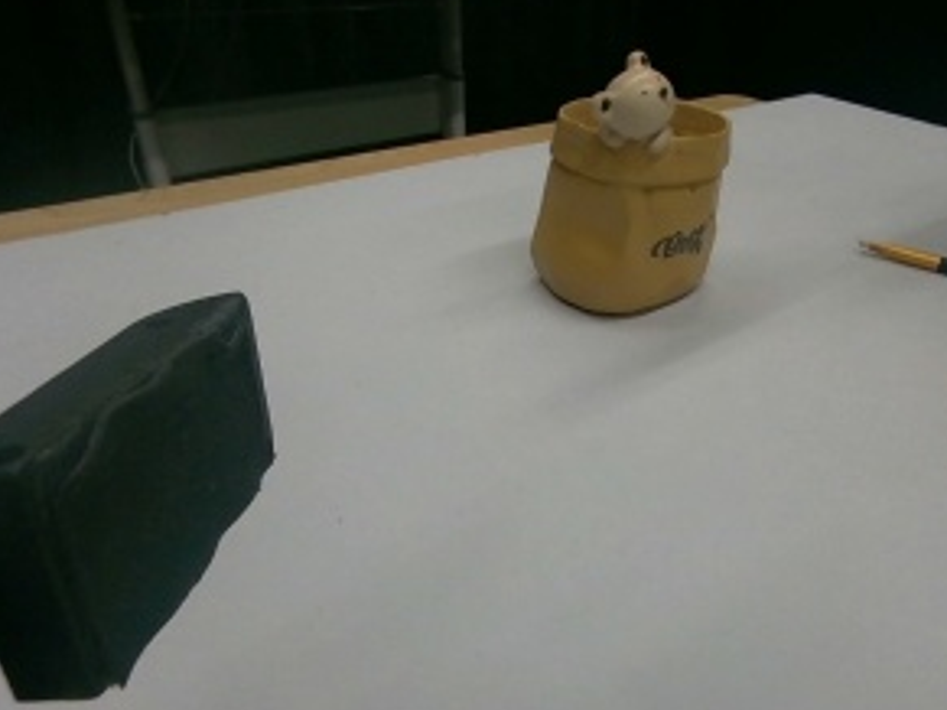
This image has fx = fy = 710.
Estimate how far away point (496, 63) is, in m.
2.404
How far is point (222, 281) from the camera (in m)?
0.327
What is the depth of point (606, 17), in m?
2.580
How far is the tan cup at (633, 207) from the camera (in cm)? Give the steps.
Actual span ≈ 7.5 cm
Edge pixels: (544, 192), (714, 221)
Apparent span = √((714 − 544)² + (221 − 192)²) = 172 px
Depth = focal length × actual span / apparent span = 710 × 7.5 / 172 = 31.0 cm
